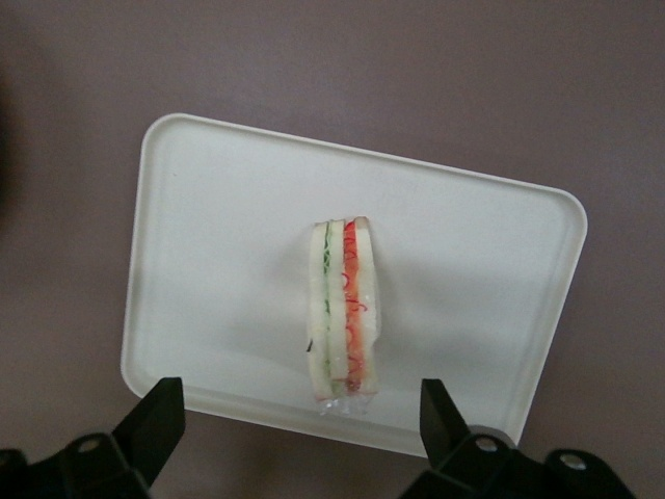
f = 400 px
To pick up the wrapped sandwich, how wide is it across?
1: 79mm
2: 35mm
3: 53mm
3
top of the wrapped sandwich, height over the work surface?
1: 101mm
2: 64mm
1
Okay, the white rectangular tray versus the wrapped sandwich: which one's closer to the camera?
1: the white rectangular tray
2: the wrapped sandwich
2
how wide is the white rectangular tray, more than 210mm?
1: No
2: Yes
2
